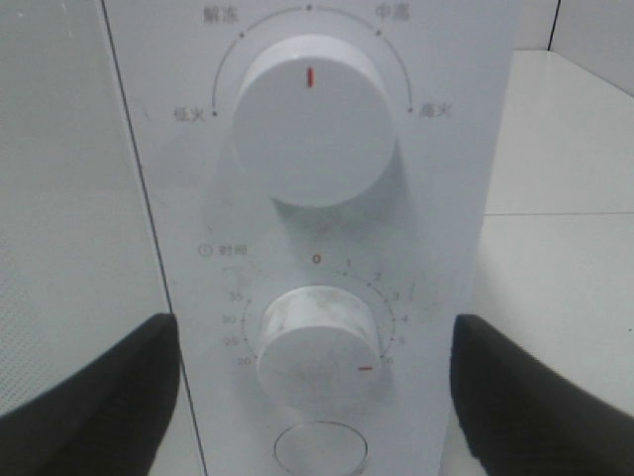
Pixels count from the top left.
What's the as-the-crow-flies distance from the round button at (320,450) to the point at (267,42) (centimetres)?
about 15.8 cm
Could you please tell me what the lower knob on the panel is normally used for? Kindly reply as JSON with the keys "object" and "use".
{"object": "lower knob", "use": "setting the cooking time"}
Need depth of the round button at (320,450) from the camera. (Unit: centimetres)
about 20.0 cm
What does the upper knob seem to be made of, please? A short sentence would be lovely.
It seems to be made of plastic.
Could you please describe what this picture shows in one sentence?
A close view of the light-coloured control panel of a microwave oven, with two round knobs surrounded by Chinese labels, a circular outline below them, and two dark, blurry gripper fingers at the lower edges.
